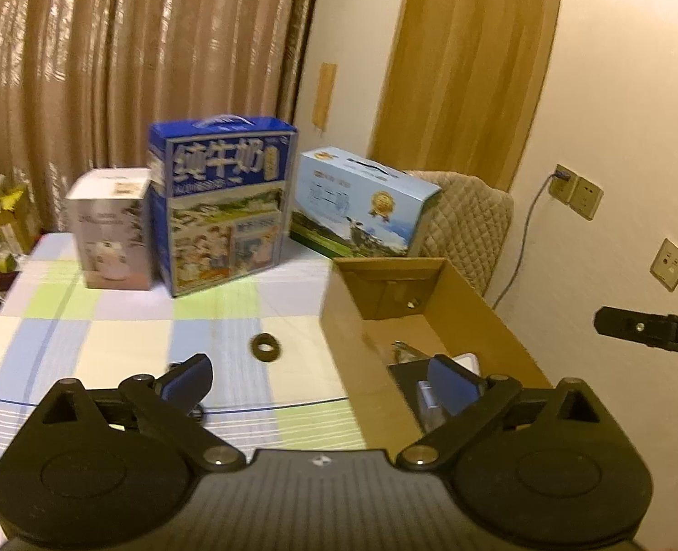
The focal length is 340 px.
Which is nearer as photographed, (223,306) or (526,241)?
(223,306)

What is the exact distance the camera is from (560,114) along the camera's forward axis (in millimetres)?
716

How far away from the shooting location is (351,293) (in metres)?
0.537

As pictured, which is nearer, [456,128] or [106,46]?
[456,128]

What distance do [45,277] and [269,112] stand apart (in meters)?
1.107

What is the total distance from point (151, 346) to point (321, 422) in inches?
10.54

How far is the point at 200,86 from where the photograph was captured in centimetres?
118.8

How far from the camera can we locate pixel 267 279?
24.62 inches

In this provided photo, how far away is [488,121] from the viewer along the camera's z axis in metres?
0.775

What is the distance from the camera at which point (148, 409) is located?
7.2 centimetres

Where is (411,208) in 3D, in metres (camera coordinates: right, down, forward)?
(0.128, -0.118, 0.586)

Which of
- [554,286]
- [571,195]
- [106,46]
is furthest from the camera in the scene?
[106,46]

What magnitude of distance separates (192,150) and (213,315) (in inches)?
10.29

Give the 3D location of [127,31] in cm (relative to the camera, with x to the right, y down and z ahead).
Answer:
(-83.0, -98.5, 89.8)

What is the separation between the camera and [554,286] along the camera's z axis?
80.6 centimetres

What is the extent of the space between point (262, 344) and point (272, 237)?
209 mm

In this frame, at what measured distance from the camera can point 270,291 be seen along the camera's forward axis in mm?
601

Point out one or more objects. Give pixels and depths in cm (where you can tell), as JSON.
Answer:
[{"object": "light blue milk carton", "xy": [362, 205], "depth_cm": 63.3}, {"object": "white appliance box", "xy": [112, 232], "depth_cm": 44.2}, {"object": "black cable", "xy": [194, 408]}, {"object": "dark ring", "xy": [265, 347]}, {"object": "open cardboard box", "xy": [367, 324]}, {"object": "dark blue milk carton", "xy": [223, 205], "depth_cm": 49.9}]
